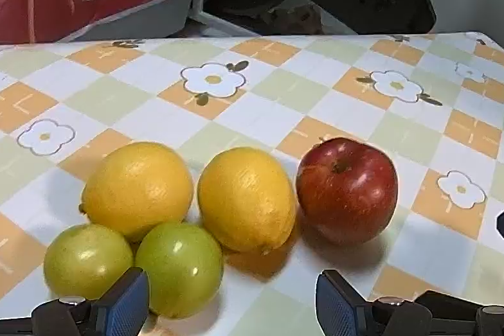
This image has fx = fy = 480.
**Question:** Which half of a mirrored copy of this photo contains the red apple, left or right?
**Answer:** left

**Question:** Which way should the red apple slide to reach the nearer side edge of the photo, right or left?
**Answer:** right

